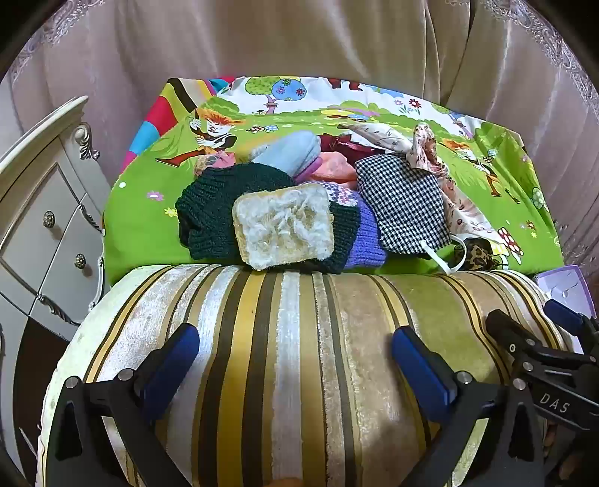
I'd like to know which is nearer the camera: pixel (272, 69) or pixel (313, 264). pixel (313, 264)
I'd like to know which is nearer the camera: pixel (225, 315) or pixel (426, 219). pixel (225, 315)
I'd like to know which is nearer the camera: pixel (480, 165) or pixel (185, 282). pixel (185, 282)
